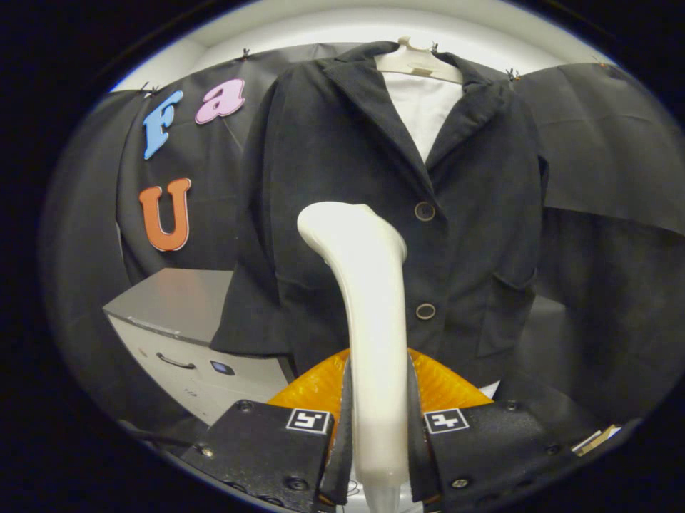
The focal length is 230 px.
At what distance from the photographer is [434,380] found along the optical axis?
9.0cm

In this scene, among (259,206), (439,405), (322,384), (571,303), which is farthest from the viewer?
(571,303)

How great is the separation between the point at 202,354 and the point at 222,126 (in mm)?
710

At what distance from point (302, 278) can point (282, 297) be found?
0.119 ft

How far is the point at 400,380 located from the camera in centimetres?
9.6

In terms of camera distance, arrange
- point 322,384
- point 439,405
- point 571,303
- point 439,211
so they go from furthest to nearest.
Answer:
1. point 571,303
2. point 439,211
3. point 322,384
4. point 439,405

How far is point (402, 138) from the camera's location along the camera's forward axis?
0.195m

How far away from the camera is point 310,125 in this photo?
0.692ft

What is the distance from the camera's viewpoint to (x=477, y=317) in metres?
0.243

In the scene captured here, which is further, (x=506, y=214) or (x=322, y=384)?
(x=506, y=214)

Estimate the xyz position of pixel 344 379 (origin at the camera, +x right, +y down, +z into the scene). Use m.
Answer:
(-0.002, 0.072, 0.102)

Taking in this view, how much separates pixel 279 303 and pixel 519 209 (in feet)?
1.173

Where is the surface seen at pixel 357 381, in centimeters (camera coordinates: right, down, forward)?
(0.4, 7.2, 9.9)

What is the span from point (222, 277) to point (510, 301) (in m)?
0.575

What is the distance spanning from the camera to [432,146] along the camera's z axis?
0.212 m

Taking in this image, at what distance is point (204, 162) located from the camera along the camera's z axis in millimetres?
570

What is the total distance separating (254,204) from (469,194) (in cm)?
26.4

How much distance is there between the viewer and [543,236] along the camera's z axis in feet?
2.138

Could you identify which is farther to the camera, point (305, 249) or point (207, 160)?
point (207, 160)

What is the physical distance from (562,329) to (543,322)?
11.1 cm

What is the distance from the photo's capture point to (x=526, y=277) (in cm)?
23.7

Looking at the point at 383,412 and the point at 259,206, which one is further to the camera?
the point at 259,206

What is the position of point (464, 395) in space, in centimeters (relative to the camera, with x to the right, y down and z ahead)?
(5.0, 7.1, 7.2)
